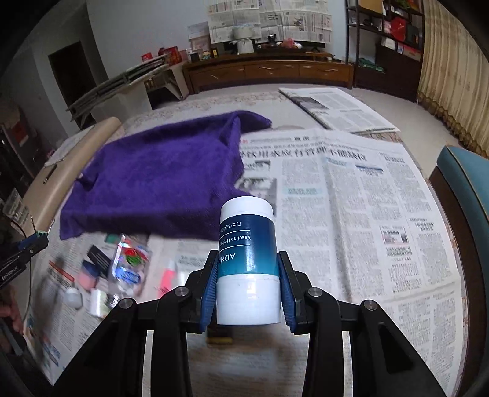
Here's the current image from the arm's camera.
With the gripper opened to 0.02m, will the small bottle at 248,282 fit between the fingers? Return JSON.

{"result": false}

Camera-wise, the small bottle at 248,282 or the purple towel, which is closer? Return JSON.

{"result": "small bottle"}

Let me check the distance from the purple towel at 167,180 to the small bottle at 248,282. [metres] Return JSON.

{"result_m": 0.222}

